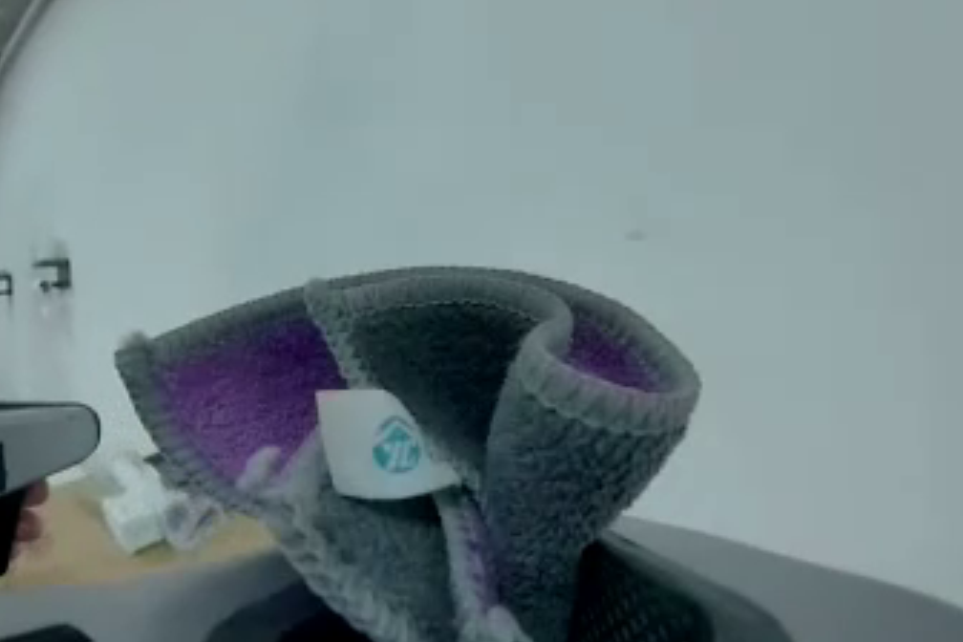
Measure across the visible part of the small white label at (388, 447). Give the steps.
True size ≈ 1.9 cm
Edge pixels: (383, 390), (394, 499)
Size in pixels = √((394 − 383)² + (499 − 390)²) = 110 px
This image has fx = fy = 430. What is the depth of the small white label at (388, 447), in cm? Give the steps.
Depth = focal length × true size / size in pixels = 430 × 1.9 / 110 = 7.4 cm
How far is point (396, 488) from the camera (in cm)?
7.1
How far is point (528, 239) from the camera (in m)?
0.499
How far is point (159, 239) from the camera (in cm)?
76.6
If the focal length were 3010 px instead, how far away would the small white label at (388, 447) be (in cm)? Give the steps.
Depth = focal length × true size / size in pixels = 3010 × 1.9 / 110 = 52.0 cm
